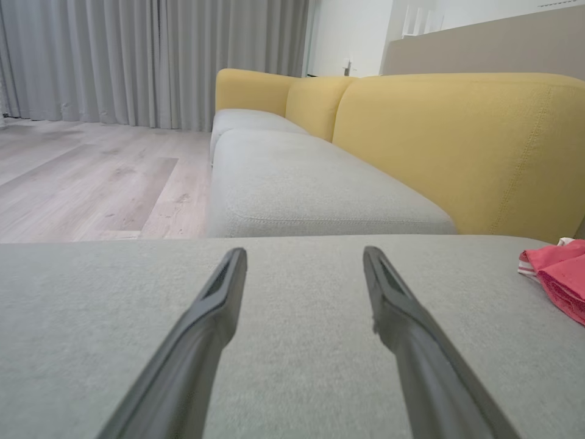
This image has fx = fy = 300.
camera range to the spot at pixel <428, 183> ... 2.7 ft.
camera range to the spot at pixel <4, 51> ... 9.2 ft.
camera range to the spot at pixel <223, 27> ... 10.2 ft.
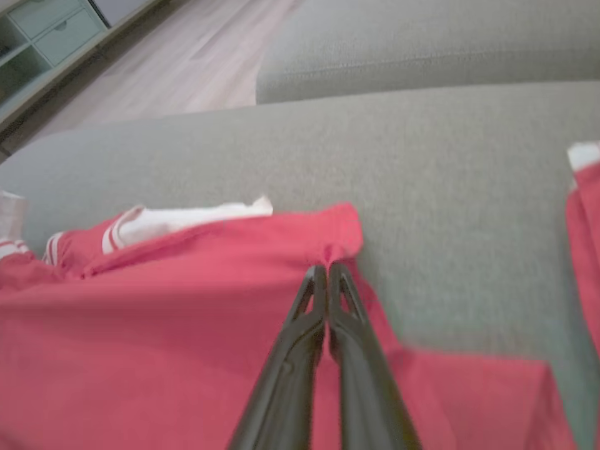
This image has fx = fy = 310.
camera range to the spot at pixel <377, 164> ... 0.7 ft.
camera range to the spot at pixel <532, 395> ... 0.3 ft.
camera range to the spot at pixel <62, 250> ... 0.8 ft.
